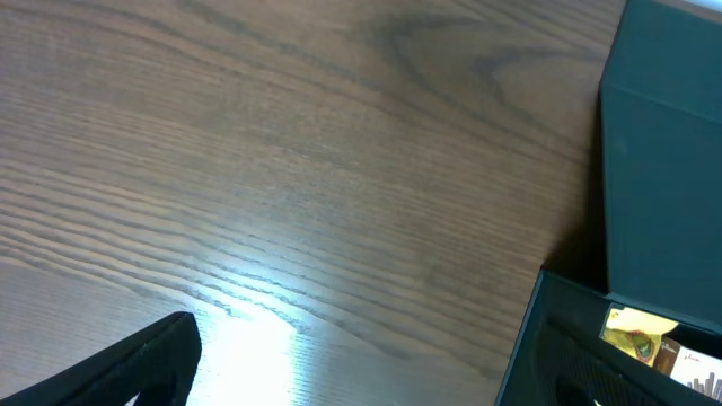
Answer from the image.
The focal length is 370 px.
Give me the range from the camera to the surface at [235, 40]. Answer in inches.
I'd say 11.4 inches.
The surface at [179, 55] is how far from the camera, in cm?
It's 28.7 centimetres away.
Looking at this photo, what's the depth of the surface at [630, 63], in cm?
The depth is 30.5 centimetres.
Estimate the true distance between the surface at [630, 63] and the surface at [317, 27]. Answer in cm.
The distance is about 26.2 centimetres.
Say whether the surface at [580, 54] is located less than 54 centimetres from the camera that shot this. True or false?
True.
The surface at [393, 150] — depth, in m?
That's 0.300 metres.
